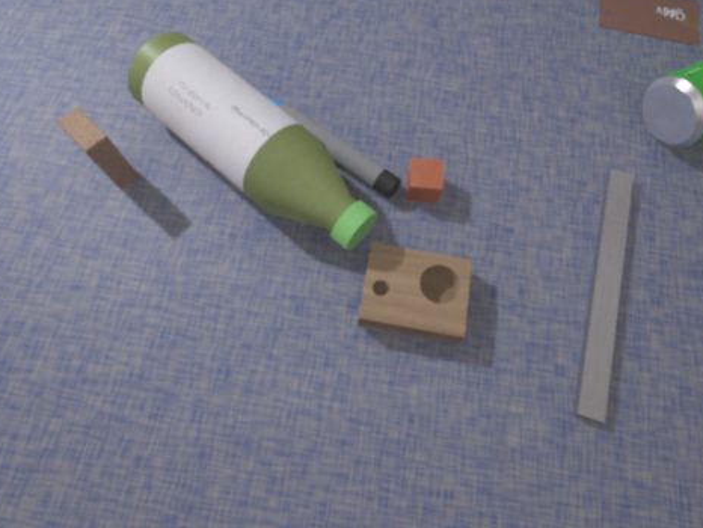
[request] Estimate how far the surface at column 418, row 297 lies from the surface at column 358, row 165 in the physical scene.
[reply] 10 cm
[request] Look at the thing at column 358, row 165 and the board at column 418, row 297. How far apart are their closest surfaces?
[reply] 4 cm
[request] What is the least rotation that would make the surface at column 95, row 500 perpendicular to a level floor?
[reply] 90°
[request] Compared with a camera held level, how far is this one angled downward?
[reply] 72°
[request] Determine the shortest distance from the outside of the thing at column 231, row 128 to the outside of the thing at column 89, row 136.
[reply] 3 cm
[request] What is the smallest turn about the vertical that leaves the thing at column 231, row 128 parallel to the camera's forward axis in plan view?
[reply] 50°
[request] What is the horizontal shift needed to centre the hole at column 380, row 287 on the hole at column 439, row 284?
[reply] 4 cm
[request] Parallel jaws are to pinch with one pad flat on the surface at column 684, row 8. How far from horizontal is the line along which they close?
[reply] 90°
